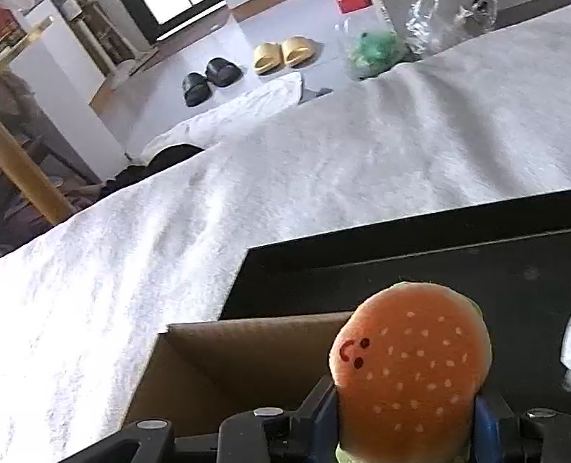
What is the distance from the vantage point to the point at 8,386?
55.4cm

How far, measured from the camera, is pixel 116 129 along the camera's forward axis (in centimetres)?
232.3

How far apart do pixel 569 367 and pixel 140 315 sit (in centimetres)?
38.5

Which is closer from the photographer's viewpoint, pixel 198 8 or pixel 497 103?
pixel 497 103

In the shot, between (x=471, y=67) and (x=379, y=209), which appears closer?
(x=379, y=209)

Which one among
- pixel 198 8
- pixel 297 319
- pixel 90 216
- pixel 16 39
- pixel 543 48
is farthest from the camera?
pixel 198 8

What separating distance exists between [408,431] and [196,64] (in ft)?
7.994

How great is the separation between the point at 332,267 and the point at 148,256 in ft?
0.823

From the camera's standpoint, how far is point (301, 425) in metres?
0.096

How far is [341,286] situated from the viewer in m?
0.371

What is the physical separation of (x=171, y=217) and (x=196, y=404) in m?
0.325

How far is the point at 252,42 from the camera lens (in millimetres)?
2182

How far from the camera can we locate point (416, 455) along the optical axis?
0.108 m

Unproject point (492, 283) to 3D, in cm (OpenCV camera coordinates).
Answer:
(12.3, 3.1, 30.4)

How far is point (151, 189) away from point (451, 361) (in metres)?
0.592

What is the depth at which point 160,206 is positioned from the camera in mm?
620

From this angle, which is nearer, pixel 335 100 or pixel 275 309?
pixel 275 309

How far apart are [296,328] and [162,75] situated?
98.80 inches

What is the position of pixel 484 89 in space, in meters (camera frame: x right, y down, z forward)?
(0.175, -0.131, 0.450)

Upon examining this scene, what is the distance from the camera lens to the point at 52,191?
1208mm

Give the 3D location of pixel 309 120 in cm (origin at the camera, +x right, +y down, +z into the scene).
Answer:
(2.4, -11.8, 56.4)

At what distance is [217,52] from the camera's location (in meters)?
2.326

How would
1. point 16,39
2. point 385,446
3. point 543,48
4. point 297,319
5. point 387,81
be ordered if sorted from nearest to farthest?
point 385,446 → point 297,319 → point 543,48 → point 387,81 → point 16,39
